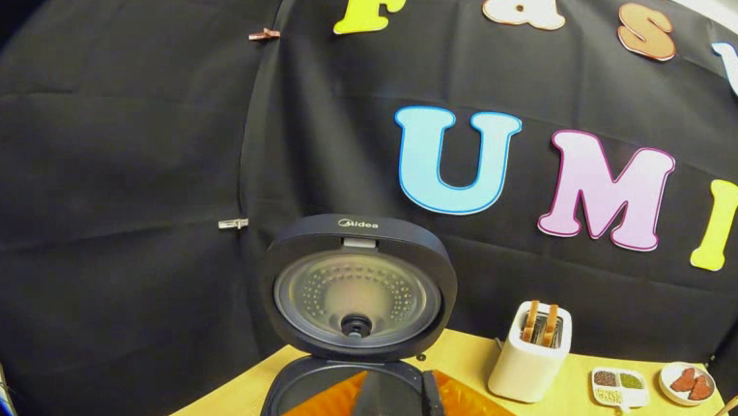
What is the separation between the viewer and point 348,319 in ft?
1.239

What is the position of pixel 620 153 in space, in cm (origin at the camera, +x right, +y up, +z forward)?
(60.8, 17.3, 56.6)

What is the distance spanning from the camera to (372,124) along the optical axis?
865 mm

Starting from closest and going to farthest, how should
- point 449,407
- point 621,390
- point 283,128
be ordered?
1. point 449,407
2. point 621,390
3. point 283,128

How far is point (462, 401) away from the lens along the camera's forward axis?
9.5 centimetres

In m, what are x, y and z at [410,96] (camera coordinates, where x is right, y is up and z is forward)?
(0.105, 0.354, 0.804)

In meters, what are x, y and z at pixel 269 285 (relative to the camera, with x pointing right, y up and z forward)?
(-0.117, -0.099, 0.333)

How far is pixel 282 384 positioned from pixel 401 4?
3.562 feet

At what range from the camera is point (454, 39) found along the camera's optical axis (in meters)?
0.722

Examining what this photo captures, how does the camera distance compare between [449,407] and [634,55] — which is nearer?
[449,407]

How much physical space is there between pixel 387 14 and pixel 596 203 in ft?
2.815

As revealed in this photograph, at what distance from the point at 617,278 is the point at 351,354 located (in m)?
0.699

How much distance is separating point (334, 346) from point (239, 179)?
0.749 m

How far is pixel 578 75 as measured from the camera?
23.26 inches

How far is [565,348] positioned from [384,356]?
331 millimetres

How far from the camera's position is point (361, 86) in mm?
865

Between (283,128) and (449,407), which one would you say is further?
(283,128)

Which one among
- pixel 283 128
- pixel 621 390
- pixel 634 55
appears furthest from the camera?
pixel 283 128

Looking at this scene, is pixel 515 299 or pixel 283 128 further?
pixel 283 128

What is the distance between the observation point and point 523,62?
2.142 ft

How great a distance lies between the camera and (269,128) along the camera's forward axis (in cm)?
96.1

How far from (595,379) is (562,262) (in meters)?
0.354

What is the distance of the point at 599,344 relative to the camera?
61.6 cm
